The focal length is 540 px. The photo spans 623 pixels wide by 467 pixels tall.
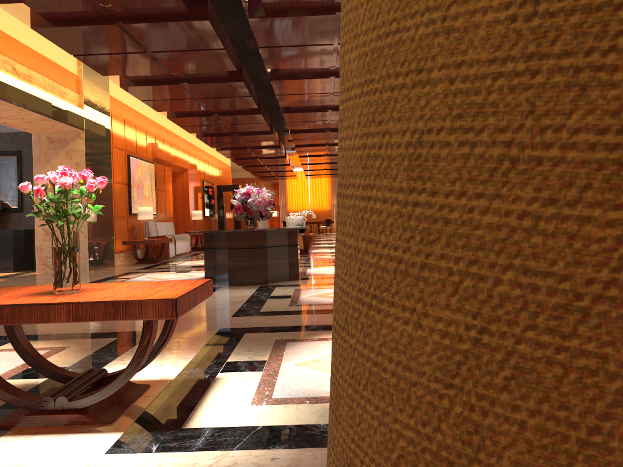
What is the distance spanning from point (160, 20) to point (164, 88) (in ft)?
10.6

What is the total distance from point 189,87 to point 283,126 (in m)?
9.38

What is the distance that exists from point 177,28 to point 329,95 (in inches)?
174

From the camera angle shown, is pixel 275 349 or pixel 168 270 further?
pixel 168 270

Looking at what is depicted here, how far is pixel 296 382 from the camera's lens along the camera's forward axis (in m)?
2.77

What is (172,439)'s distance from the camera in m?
2.08

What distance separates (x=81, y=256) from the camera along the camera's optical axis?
34.5 feet

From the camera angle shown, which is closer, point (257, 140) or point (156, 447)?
point (156, 447)

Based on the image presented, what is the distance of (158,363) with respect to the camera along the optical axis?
10.6 feet

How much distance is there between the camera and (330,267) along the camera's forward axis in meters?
9.29

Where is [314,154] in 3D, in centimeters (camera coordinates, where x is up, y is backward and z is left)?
(214, -2015, -10)

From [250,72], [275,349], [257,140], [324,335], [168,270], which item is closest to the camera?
[275,349]

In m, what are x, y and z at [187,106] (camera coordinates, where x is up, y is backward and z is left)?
(2.18, -11.11, 2.56)

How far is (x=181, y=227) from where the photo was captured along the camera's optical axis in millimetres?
18404

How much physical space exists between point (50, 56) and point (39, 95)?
103 centimetres

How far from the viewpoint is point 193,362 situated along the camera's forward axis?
128 inches

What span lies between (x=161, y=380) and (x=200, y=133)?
12.9 meters

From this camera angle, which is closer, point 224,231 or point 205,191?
point 224,231

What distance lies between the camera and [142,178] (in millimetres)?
13932

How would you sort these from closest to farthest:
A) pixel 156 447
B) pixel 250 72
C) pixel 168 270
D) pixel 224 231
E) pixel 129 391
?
1. pixel 156 447
2. pixel 129 391
3. pixel 224 231
4. pixel 168 270
5. pixel 250 72

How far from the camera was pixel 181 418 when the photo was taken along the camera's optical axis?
232cm

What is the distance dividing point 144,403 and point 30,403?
0.48m

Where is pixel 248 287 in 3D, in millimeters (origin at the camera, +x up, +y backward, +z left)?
(-969, -6929, 809)
